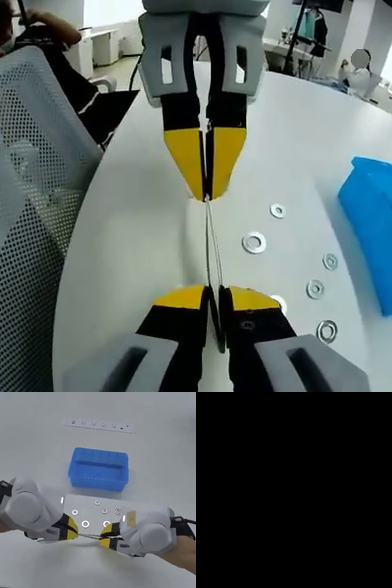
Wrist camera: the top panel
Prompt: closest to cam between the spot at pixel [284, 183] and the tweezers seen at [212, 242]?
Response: The tweezers seen at [212, 242]

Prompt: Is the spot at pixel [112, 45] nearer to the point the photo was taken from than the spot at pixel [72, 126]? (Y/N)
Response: N

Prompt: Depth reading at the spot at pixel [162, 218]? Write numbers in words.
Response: Seven inches

